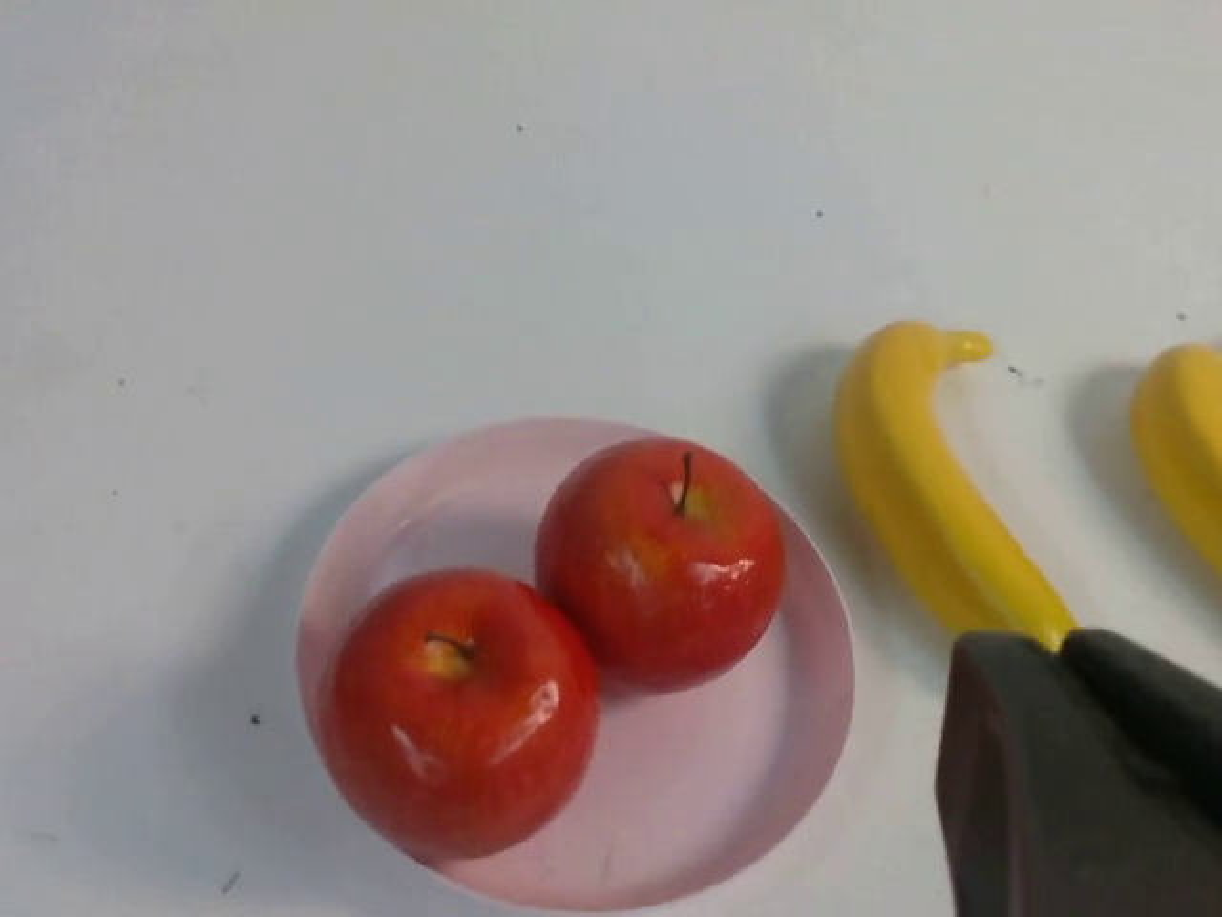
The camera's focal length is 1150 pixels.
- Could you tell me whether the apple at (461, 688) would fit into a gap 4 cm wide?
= No.
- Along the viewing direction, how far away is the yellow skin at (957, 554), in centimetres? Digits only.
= 39.2
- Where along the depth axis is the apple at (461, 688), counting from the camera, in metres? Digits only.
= 0.303
